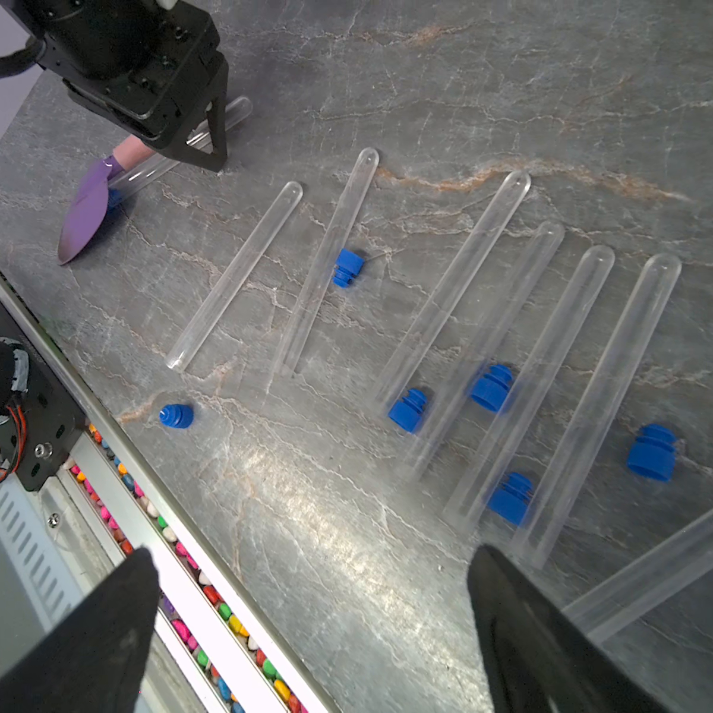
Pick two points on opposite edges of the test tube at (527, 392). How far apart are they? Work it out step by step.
Actual span: about 15.4 cm
Opposite edges: (454, 527), (607, 247)
Apparent span = sqrt((607 - 454)^2 + (527 - 247)^2) = 319 px
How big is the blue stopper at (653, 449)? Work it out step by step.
Actual span: about 2.3 cm
Opposite edges: (646, 477), (660, 426)
Apparent span = sqrt((660 - 646)^2 + (477 - 426)^2) = 53 px
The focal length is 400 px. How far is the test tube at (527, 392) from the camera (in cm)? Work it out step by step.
Distance = focal length * actual span / apparent span = 400 * 15.4 / 319 = 19.3 cm
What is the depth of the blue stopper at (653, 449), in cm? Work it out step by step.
Distance = focal length * actual span / apparent span = 400 * 2.3 / 53 = 17.4 cm
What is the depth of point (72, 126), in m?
0.413
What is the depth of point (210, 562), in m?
0.255
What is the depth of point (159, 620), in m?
0.258
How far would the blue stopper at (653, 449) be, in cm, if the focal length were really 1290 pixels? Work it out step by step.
Distance = focal length * actual span / apparent span = 1290 * 2.3 / 53 = 56.0 cm
